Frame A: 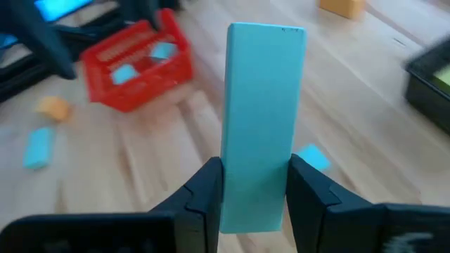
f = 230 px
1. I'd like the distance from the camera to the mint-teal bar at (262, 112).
0.093 meters.
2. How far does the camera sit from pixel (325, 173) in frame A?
0.244 meters.
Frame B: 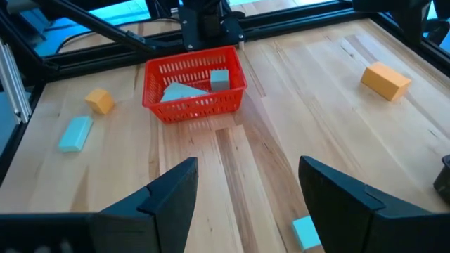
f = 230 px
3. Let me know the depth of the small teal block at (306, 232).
0.245 meters.
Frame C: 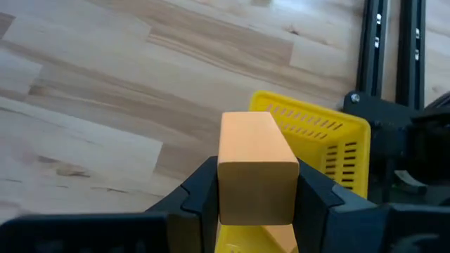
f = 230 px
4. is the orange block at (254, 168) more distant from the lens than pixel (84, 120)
No.
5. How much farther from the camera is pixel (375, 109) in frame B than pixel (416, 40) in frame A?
0.066 meters.
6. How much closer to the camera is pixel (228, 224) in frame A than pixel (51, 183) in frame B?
0.220 meters.
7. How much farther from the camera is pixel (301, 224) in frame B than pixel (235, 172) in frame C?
0.166 meters.
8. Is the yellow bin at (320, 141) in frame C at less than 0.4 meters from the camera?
Yes.
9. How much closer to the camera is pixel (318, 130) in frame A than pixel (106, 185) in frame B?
0.044 meters.
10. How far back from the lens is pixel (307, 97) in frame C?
0.274 meters.
